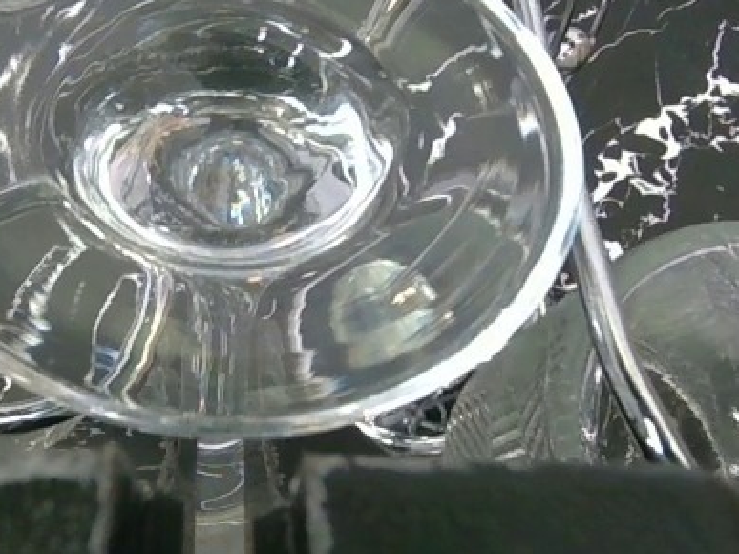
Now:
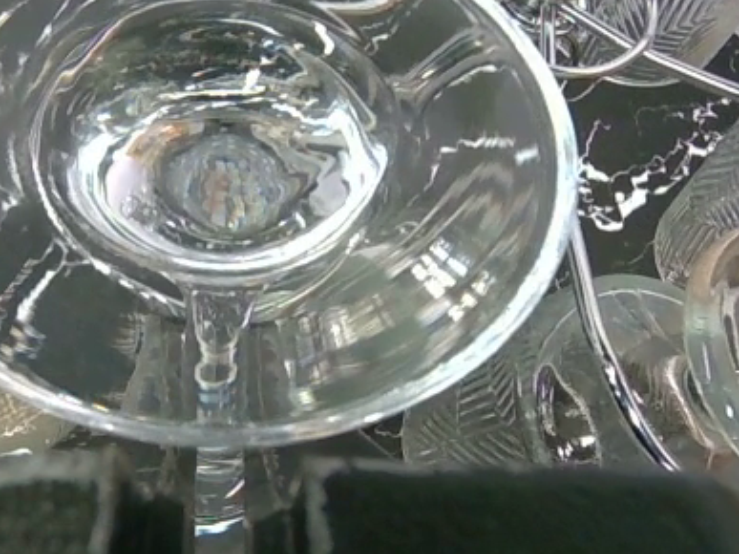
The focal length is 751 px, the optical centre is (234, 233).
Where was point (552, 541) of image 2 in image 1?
on the gripper
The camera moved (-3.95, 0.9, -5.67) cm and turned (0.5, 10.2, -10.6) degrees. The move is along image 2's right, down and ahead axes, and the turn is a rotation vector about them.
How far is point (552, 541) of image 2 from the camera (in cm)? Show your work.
Same point in image 1: it moves with the camera, so can't triangulate
Depth ~ 3.2 cm
